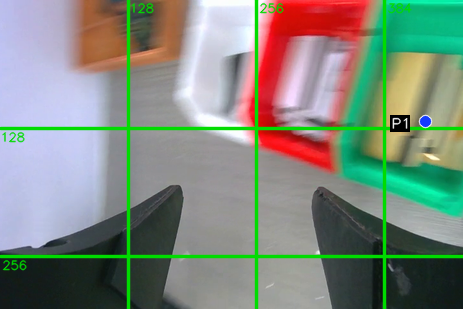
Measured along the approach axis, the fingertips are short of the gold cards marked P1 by 0.128 m.
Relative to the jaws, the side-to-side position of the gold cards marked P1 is 0.184 m right.
